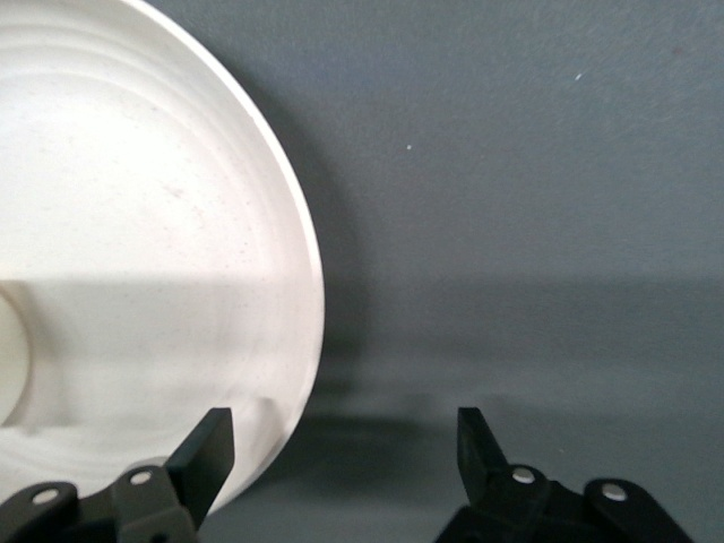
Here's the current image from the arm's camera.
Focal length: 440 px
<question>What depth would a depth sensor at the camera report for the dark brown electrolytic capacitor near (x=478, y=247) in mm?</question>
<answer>Not in frame</answer>
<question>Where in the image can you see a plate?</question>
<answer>(x=137, y=250)</answer>
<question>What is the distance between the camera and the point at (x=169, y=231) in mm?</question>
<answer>162</answer>
